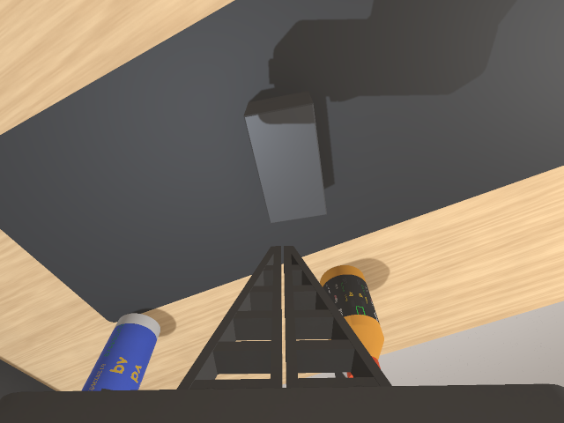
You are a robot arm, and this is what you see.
Of the block at (286, 156) and the spot at pixel (117, 226), the one with the larger depth is the spot at pixel (117, 226).
Between the spot at pixel (130, 359) and the spot at pixel (230, 9), the one lying at greater depth is the spot at pixel (130, 359).
The segment joining the bottle at (355, 306) and the block at (286, 156) has a length of seven inches.
The direct distance between the spot at pixel (386, 207) and the spot at pixel (292, 15) works out to seven inches.
In this image, the depth of the bottle at (355, 306) is roughly twelve inches.
Relative to the camera, the spot at pixel (559, 138) sits at a depth of eleven inches.
In this image, the depth of the spot at pixel (386, 207) is roughly twelve inches.
The spot at pixel (381, 199) has a depth from the camera of twelve inches.
